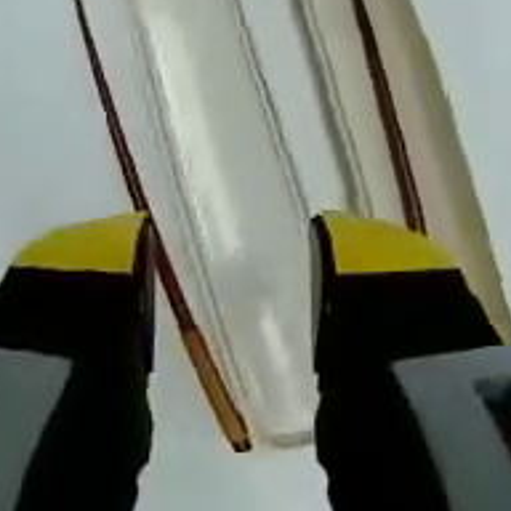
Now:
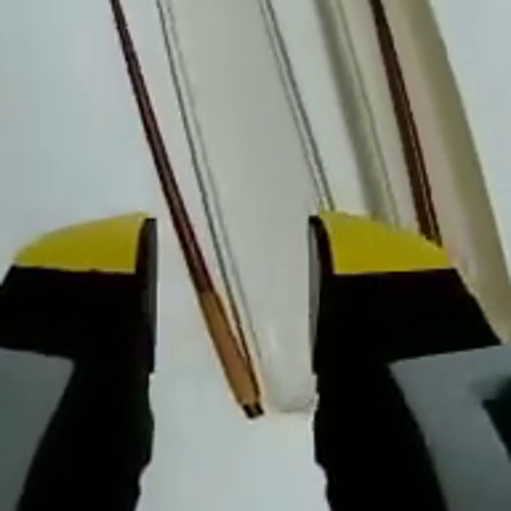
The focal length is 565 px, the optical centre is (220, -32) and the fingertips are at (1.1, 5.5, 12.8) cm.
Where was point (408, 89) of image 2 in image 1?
[397, 107]
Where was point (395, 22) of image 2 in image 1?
[382, 36]
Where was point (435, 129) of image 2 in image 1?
[426, 148]
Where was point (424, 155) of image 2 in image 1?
[415, 176]
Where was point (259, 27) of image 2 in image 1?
[236, 53]
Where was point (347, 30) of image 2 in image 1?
[330, 50]
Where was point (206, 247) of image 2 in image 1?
[187, 282]
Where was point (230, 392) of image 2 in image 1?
[218, 427]
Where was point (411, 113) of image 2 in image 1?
[400, 132]
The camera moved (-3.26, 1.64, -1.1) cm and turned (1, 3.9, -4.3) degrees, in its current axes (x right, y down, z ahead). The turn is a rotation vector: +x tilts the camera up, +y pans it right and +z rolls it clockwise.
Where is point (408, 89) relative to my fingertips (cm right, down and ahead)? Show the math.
Same point in image 1: (397, 107)
Lens distortion: significant, but it mostly cancels in the depth
Without the rotation = (397, 107) rotated by (-1, -3.9, 4.3) degrees = (345, 126)
Parallax in x = 345 − 408 = -63 px
Pixels from centre = 345 − 220 = 125 px
Depth = (focal length × move right − pixels from centre × move ahead) / parallax = (565 × (-3.26) − 125 × (-1.1)) / (-63) = (-1841.9 − (-137.5)) / (-63) = -1704.4 / (-63) = 27.1 cm
Right of the camera ≈ 9.5 cm
Down from the camera ≈ 6.1 cm
Offset = (right, down, depth) − fingertips = (9.5, 6.1, 27.1) − (1.1, 5.5, 12.8) = (8.4, 0.6, 14.3) cm
Between the fingers? no
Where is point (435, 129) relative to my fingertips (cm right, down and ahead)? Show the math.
Same point in image 1: (426, 148)
Lens distortion: significant, but it mostly cancels in the depth
Without the rotation = (426, 148) rotated by (-1, -3.9, 4.3) degrees = (370, 168)
Parallax in x = 370 − 435 = -65 px
Pixels from centre = 370 − 220 = 150 px
Depth = (focal length × move right − pixels from centre × move ahead) / parallax = (565 × (-3.26) − 150 × (-1.1)) / (-65) = (-1841.9 − (-165)) / (-65) = -1676.9 / (-65) = 25.8 cm
Right of the camera ≈ 10.7 cm
Down from the camera ≈ 8.0 cm
Offset = (right, down, depth) − fingertips = (10.7, 8.0, 25.8) − (1.1, 5.5, 12.8) = (9.6, 2.5, 13.0) cm
Between the fingers? no
